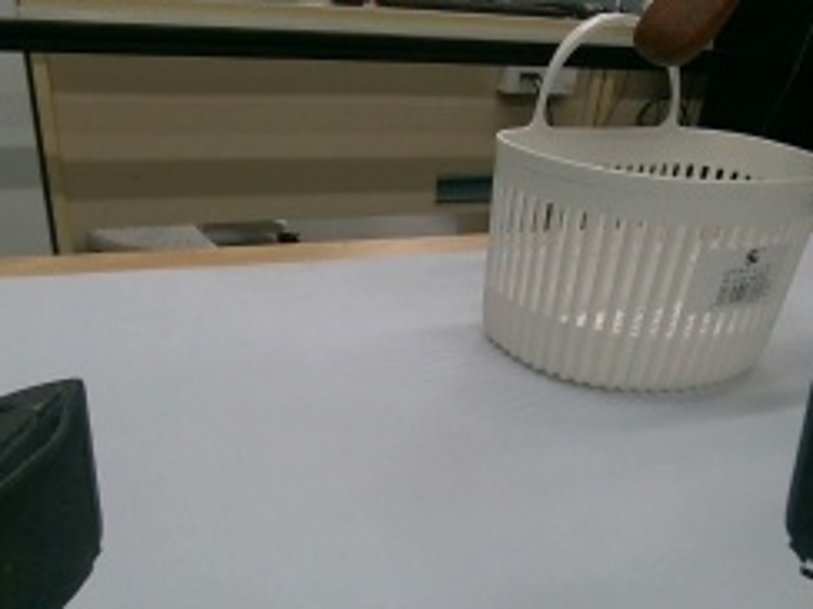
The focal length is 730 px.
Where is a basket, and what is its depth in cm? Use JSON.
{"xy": [654, 217], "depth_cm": 28.8}
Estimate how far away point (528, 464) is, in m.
0.28
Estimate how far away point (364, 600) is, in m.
0.21
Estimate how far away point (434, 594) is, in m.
0.22
